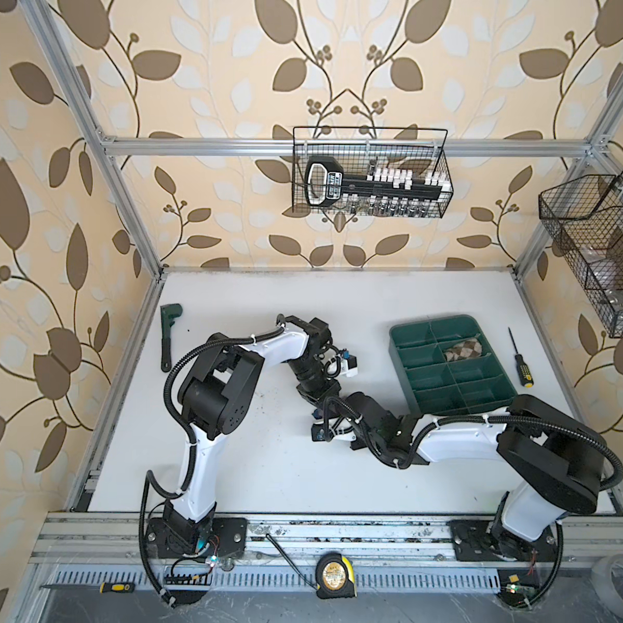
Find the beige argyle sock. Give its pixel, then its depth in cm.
(470, 348), 96.0 cm
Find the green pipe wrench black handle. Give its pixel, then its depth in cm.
(168, 311), 110.7 cm
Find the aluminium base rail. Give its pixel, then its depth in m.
(285, 554), 0.732 m
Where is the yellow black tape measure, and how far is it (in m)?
(333, 569), 0.691 m
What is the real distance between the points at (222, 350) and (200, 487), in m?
0.23
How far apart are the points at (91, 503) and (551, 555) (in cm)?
92.6
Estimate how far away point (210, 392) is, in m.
0.56
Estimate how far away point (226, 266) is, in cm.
125.4
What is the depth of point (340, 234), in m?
1.15
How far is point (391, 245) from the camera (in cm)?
118.7
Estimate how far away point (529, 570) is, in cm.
71.6
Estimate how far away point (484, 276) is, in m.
1.21
